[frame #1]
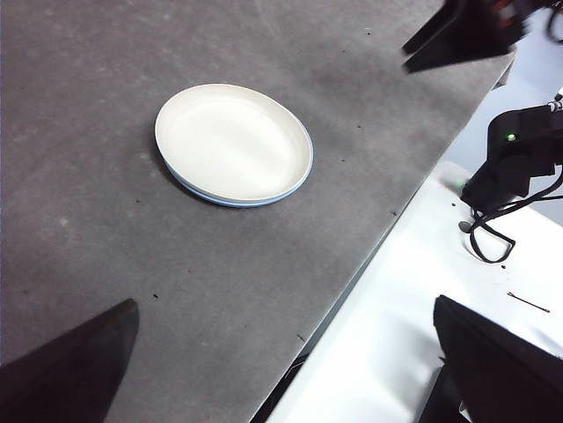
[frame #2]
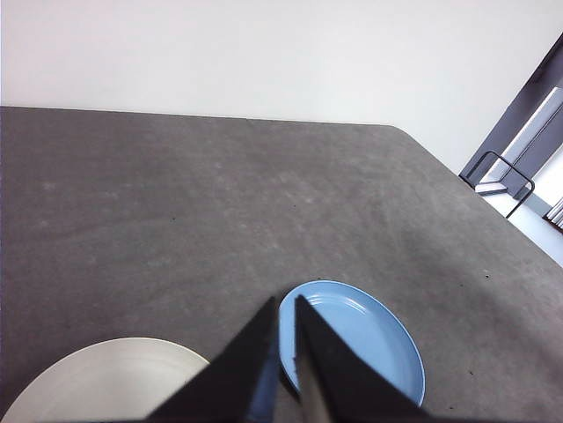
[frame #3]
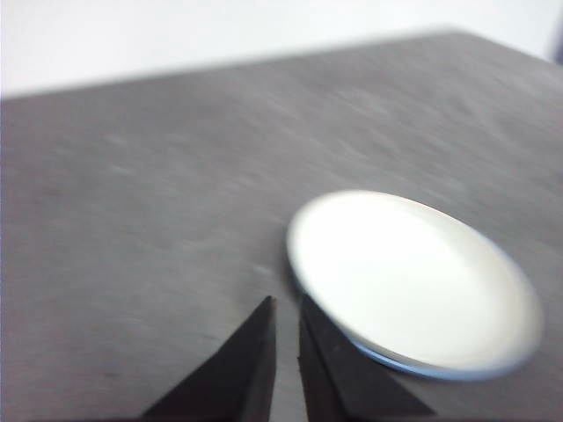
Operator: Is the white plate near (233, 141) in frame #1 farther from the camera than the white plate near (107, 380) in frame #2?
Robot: Yes
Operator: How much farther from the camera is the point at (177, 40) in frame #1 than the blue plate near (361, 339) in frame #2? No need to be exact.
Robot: 121 mm
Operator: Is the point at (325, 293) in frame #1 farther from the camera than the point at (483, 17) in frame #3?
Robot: No
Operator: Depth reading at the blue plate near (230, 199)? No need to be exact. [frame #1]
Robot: About 481 mm
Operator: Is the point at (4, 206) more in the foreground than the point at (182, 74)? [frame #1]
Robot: Yes
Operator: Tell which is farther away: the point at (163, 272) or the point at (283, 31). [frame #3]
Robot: The point at (283, 31)
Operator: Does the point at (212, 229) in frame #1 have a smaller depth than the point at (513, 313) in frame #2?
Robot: Yes
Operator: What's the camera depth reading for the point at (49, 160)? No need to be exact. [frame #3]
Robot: About 499 mm
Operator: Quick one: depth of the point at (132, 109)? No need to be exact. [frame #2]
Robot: About 750 mm
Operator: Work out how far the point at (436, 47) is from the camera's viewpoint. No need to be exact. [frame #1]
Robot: About 379 mm
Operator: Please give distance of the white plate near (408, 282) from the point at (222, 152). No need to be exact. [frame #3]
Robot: About 299 mm
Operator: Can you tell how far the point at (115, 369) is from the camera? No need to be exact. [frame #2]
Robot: About 390 mm
